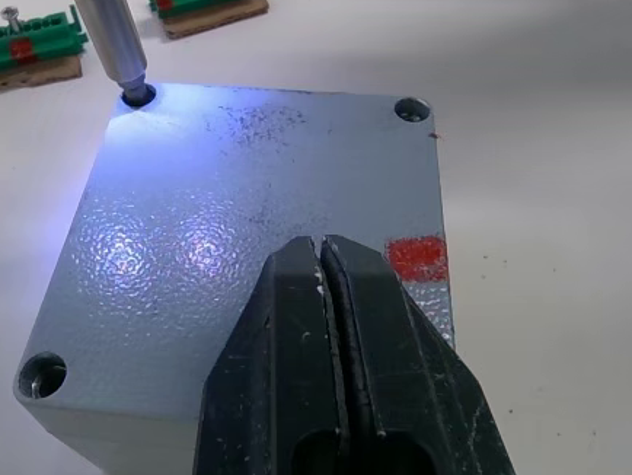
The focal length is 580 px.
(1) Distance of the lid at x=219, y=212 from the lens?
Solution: 114 mm
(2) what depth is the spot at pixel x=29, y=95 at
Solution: 211 mm
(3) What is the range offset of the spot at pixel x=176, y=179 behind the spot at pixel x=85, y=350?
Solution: 22 mm
